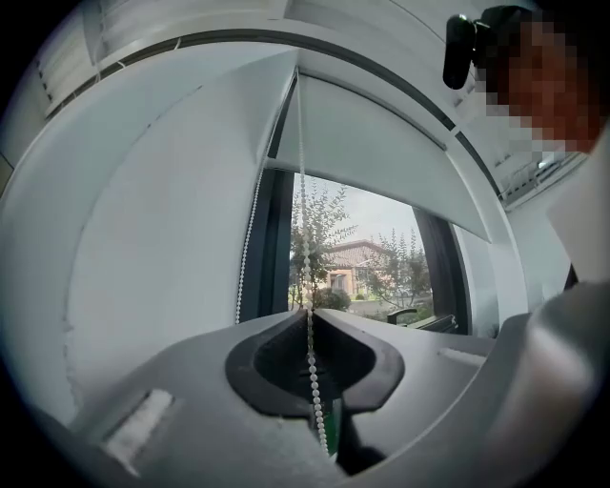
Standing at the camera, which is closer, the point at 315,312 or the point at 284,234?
the point at 315,312

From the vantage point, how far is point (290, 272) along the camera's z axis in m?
0.30

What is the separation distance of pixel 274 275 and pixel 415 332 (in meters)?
0.25

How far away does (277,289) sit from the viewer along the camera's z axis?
0.27m

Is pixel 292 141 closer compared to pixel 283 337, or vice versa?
pixel 283 337

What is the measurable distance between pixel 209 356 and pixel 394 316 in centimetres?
46.2

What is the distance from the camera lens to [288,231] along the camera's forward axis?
0.32 meters

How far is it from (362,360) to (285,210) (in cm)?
32.3

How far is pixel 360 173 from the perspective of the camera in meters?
0.33

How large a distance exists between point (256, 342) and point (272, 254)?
9.45 inches

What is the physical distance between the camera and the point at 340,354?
7.1 cm

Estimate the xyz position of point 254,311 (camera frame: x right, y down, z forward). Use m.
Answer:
(-0.085, 0.112, 0.213)

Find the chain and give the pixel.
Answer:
(301, 190)

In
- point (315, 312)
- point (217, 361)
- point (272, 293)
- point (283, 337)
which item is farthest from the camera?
point (272, 293)

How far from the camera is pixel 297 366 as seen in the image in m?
0.08

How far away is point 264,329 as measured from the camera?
0.234ft

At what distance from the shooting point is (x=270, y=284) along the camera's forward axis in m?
0.27

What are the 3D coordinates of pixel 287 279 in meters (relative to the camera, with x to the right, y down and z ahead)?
(-0.038, 0.076, 0.285)
